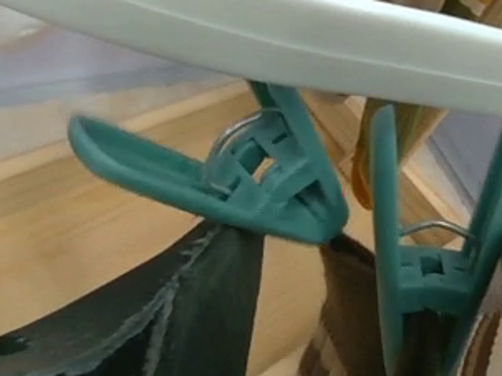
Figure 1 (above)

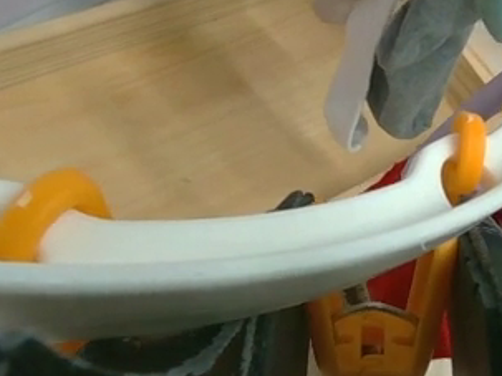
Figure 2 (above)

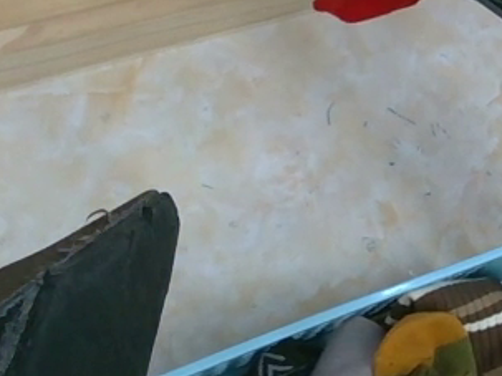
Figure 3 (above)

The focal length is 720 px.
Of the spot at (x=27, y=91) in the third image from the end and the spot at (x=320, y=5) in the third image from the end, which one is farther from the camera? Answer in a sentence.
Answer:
I think the spot at (x=27, y=91) in the third image from the end.
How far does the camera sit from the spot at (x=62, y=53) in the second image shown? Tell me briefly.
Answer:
586 mm, roughly.
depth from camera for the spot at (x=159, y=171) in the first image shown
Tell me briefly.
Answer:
111 mm from the camera.
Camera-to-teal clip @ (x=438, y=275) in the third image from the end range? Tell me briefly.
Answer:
About 123 mm from the camera.
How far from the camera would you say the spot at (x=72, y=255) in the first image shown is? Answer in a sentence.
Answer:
It's about 559 mm away.
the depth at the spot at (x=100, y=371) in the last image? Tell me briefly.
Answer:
Looks like 119 mm.
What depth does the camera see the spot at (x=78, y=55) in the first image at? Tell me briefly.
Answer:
Looks like 658 mm.
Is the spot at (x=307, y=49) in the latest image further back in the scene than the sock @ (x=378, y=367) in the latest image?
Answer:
yes
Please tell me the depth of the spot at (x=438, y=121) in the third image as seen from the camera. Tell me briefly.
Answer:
531 mm.
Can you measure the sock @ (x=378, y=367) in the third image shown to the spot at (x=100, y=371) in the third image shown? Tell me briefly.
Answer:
Just about 295 mm.
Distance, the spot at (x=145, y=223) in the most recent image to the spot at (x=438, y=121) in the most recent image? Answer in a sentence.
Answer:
The distance is about 430 mm.
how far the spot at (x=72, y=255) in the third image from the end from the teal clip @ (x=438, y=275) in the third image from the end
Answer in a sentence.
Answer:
They're about 465 mm apart.
